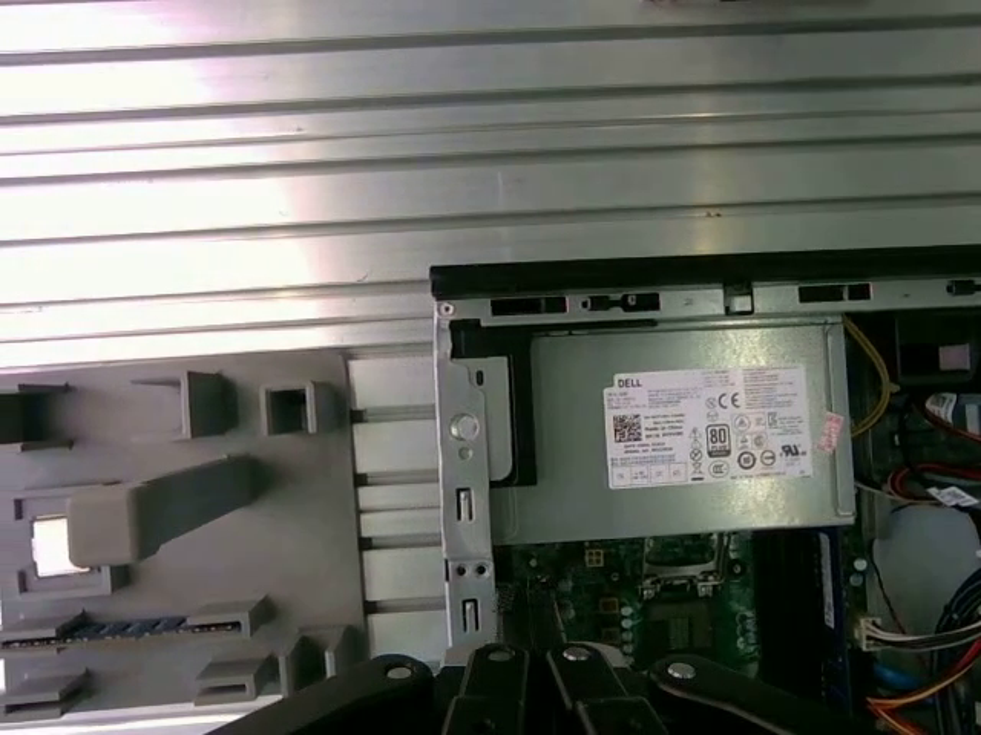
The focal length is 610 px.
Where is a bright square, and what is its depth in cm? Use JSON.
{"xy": [49, 542], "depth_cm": 35.4}
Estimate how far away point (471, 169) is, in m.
0.388
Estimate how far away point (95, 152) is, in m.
0.383
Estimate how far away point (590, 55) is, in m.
0.392
